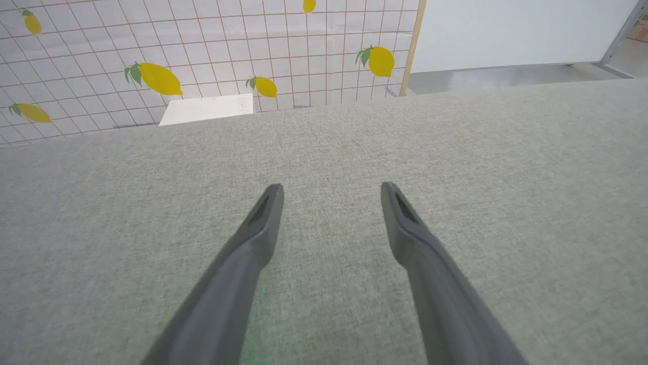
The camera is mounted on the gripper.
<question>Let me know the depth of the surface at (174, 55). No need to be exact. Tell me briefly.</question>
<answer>The scene depth at the surface at (174, 55) is 58 centimeters.</answer>
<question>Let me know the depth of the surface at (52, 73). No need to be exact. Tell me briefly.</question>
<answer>The scene depth at the surface at (52, 73) is 55 centimeters.</answer>
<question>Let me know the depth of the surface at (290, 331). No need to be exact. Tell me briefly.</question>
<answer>The scene depth at the surface at (290, 331) is 9 centimeters.</answer>
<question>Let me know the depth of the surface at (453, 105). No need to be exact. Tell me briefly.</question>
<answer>The scene depth at the surface at (453, 105) is 23 centimeters.</answer>
